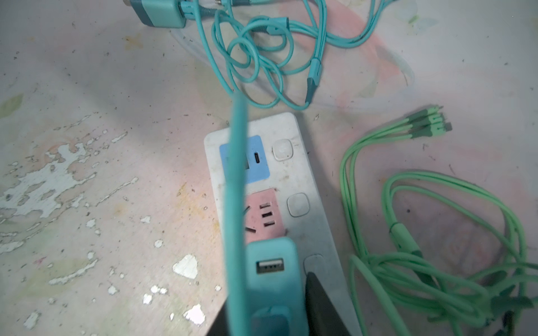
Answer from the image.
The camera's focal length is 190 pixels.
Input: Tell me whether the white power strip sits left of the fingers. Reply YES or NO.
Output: NO
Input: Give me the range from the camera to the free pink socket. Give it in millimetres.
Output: 137mm
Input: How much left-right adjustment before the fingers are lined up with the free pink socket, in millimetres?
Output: 5mm left
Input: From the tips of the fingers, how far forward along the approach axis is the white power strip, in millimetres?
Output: 68mm
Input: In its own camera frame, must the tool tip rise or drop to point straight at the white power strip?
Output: up
